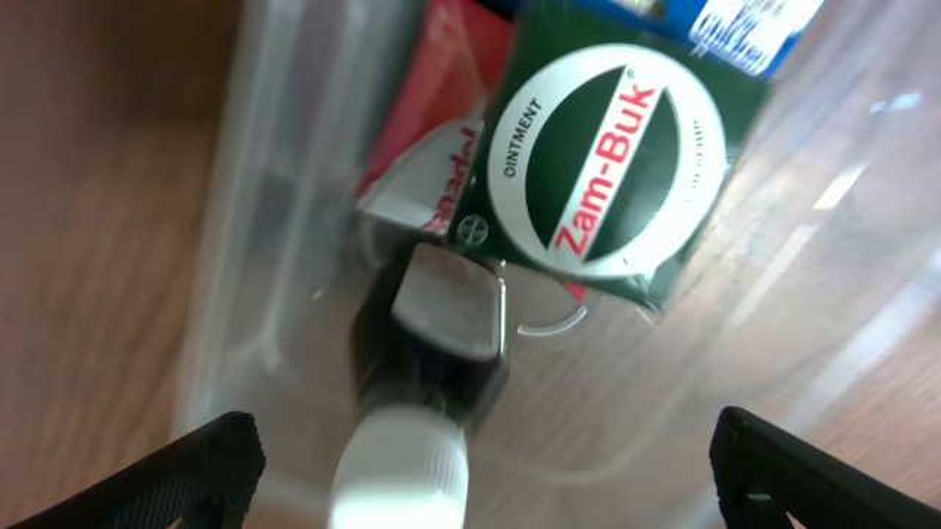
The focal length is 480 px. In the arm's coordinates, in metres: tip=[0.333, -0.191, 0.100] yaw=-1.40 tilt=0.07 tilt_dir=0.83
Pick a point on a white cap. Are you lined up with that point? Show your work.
White cap: at (400, 459)
Spot straight below the gripper: (476, 329)
Error right in the image ≈ -0.015 m
Error up in the image ≈ -0.009 m
Image right, in the arm's axes = (cos(yaw), sin(yaw)) = (cos(-1.40), sin(-1.40)) = (0.170, -0.985)
Image up, in the arm's axes = (-sin(yaw), cos(yaw)) = (0.985, 0.170)
Move = error right × image right + error up × image up = -0.015 × (0.170, -0.985) + (-0.009) × (0.985, 0.170) = (-0.011, 0.013) m
Target = tip + move = (0.333, -0.191) + (-0.011, 0.013) = (0.322, -0.178) m
Distance to move = √((-0.011)² + 0.013²) = 0.017 m
Lined up (within 0.02 m)? 0.017 < 0.02, so yes
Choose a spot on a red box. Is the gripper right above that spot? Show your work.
Red box: at (427, 168)
Spot straight below the gripper: (476, 329)
Error right in the image ≈ -0.017 m
Error up in the image ≈ 0.039 m
Image right, in the arm's axes = (cos(yaw), sin(yaw)) = (cos(-1.40), sin(-1.40)) = (0.170, -0.985)
Image up, in the arm's axes = (-sin(yaw), cos(yaw)) = (0.985, 0.170)
Move = error right × image right + error up × image up = -0.017 × (0.170, -0.985) + 0.039 × (0.985, 0.170) = (0.036, 0.023) m
Target = tip + move = (0.333, -0.191) + (0.036, 0.023) = (0.369, -0.168) m
Distance to move = √(0.036² + 0.023²) = 0.043 m
Lined up (within 0.02 m)? 0.043 ≥ 0.02, so no
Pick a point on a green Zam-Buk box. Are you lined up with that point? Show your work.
Green Zam-Buk box: at (610, 162)
Spot straight below the gripper: (476, 329)
Error right in the image ≈ 0.031 m
Error up in the image ≈ 0.046 m
Image right, in the arm's axes = (cos(yaw), sin(yaw)) = (cos(-1.40), sin(-1.40)) = (0.170, -0.985)
Image up, in the arm's axes = (-sin(yaw), cos(yaw)) = (0.985, 0.170)
Move = error right × image right + error up × image up = 0.031 × (0.170, -0.985) + 0.046 × (0.985, 0.170) = (0.051, -0.023) m
Target = tip + move = (0.333, -0.191) + (0.051, -0.023) = (0.384, -0.214) m
Distance to move = √(0.051² + (-0.023)²) = 0.056 m
Lined up (within 0.02 m)? 0.056 ≥ 0.02, so no
